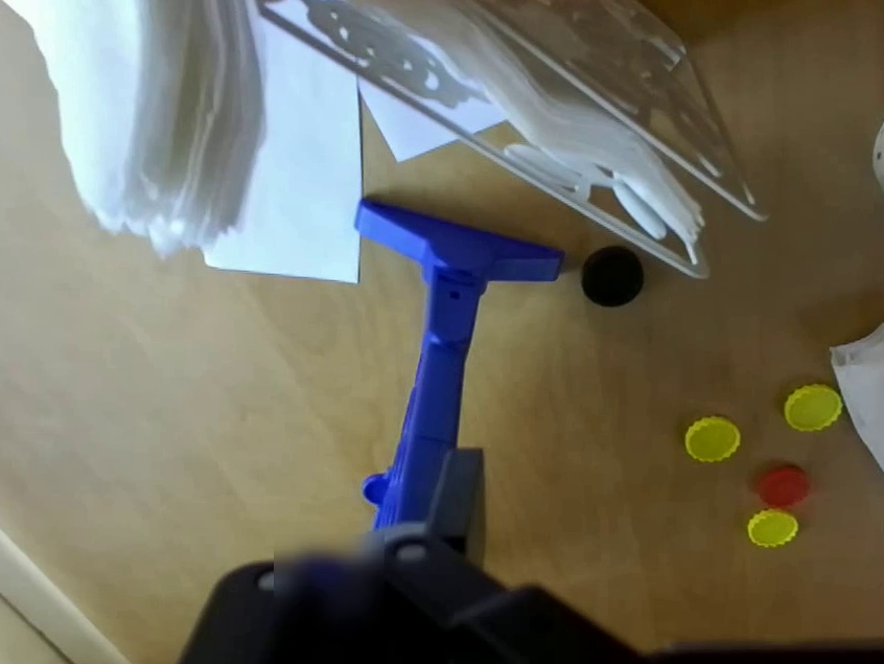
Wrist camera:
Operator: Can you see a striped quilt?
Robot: No
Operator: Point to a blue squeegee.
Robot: (x=441, y=383)
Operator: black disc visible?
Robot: Yes
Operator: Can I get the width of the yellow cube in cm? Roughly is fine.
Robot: I can't find the yellow cube in this picture.
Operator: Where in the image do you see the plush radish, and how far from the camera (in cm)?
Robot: I can't tell, because I don't see any plush radish.
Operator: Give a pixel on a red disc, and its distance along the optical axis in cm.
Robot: (x=784, y=485), 48 centimetres
